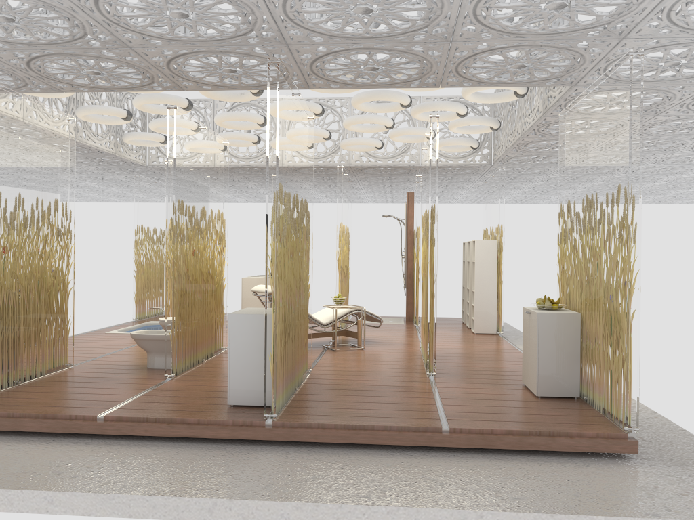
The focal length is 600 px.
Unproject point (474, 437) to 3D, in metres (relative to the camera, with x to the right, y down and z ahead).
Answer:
(0.88, 1.22, 4.12)

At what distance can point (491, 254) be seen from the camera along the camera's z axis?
9327 millimetres

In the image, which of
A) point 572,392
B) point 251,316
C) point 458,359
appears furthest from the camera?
point 458,359

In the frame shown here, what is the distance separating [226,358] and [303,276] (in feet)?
6.49

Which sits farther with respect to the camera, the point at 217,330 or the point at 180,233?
the point at 217,330

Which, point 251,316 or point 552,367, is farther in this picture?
point 552,367

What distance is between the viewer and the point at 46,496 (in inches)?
134

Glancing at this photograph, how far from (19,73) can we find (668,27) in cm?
529

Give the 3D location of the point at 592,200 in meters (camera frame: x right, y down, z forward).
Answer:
(1.97, -0.48, 4.82)

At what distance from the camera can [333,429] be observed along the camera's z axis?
4.22m

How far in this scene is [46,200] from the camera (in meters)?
5.76

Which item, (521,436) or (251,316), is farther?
(251,316)

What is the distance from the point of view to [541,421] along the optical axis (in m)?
4.37

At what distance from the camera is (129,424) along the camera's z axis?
432cm

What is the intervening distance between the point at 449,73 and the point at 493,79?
1.46ft

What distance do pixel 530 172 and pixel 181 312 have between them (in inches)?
302

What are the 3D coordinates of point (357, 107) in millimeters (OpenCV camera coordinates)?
(127, -1852, 7283)

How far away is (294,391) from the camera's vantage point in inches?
201

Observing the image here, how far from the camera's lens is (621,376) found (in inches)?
164

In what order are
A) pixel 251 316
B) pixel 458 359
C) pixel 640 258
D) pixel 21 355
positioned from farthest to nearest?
1. pixel 458 359
2. pixel 21 355
3. pixel 251 316
4. pixel 640 258

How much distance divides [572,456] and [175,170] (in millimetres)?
4167

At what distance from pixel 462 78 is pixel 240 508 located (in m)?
3.98

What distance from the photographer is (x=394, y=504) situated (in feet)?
10.7
